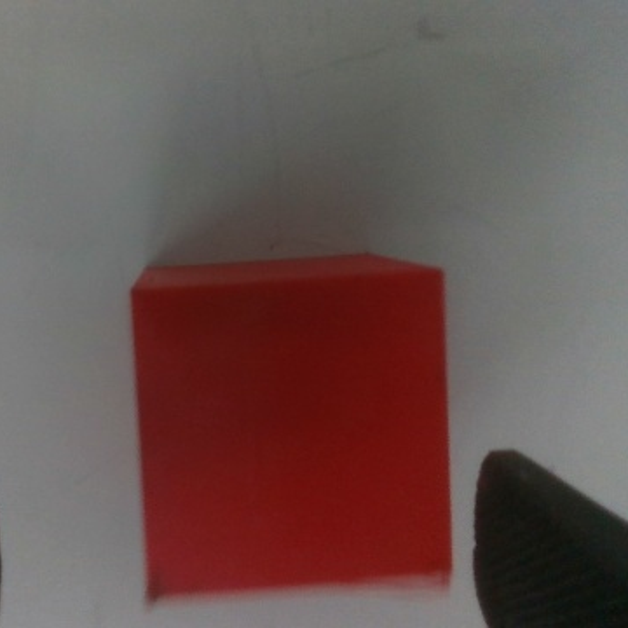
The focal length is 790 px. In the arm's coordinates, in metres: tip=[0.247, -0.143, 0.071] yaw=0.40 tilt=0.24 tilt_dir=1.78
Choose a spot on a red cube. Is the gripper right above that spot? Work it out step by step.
Red cube: at (292, 419)
Going straight down, the gripper lands at: (243, 496)
Offset right in the picture ~ 0.007 m
Offset up in the picture ~ 0.012 m
Picture right, in the arm's axes = (cos(yaw), sin(yaw)) = (cos(0.40), sin(0.40)) = (0.921, 0.389)
Picture up, in the arm's axes = (-sin(yaw), cos(yaw)) = (-0.389, 0.921)
Move = offset right * picture right + offset up * picture up = 0.007 * (0.921, 0.389) + 0.012 * (-0.389, 0.921) = (0.002, 0.014) m
Goal = tip + move = (0.247, -0.143) + (0.002, 0.014) = (0.249, -0.129) m
Distance to move = sqrt(0.002**2 + 0.014**2) = 0.014 m
Lined up (within 0.02 m)? 0.014 < 0.02, so yes
